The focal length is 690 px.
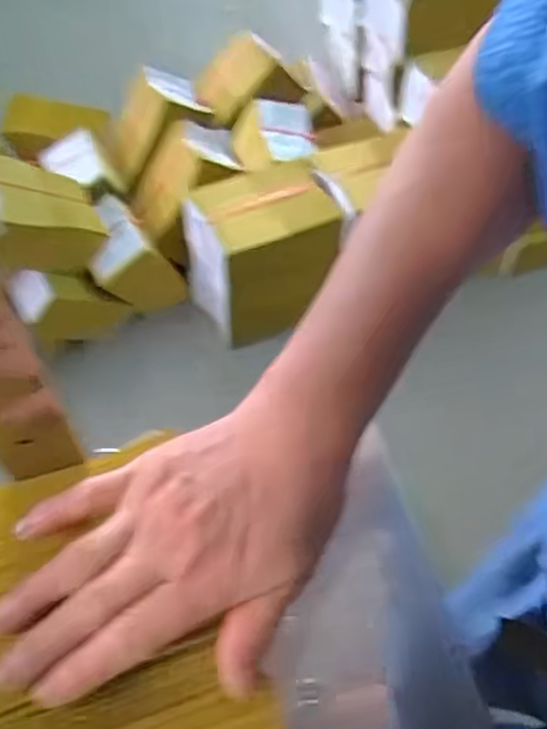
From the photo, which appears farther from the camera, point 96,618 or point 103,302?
point 103,302

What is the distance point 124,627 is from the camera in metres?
0.292

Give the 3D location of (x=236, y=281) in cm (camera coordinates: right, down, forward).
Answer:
(-6.5, -14.6, 125.0)

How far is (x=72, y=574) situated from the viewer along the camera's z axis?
0.303 metres

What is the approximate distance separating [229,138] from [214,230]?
34.0 centimetres

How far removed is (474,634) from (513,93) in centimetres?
48.4

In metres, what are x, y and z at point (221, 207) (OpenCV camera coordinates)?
(-0.090, -0.273, 1.240)

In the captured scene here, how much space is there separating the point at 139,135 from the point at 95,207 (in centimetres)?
19.0

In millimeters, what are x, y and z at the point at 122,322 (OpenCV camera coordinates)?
(-303, -82, 1413)

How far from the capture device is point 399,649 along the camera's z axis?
649mm

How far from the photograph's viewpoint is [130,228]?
1330mm

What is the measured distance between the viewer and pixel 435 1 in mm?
1366

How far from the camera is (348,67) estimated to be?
1.547 metres

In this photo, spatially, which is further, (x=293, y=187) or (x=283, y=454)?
(x=293, y=187)

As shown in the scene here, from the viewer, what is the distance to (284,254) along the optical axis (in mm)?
1261

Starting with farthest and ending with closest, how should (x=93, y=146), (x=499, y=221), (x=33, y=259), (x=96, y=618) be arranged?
(x=93, y=146)
(x=33, y=259)
(x=499, y=221)
(x=96, y=618)

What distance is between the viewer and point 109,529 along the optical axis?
0.307 metres

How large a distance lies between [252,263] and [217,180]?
8.04 inches

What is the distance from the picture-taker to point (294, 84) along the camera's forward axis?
144.9 centimetres

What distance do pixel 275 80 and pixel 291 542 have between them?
50.90 inches

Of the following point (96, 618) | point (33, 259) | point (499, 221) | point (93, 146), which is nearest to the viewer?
point (96, 618)

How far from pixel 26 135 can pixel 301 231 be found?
63.2 cm

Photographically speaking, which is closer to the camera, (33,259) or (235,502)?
(235,502)
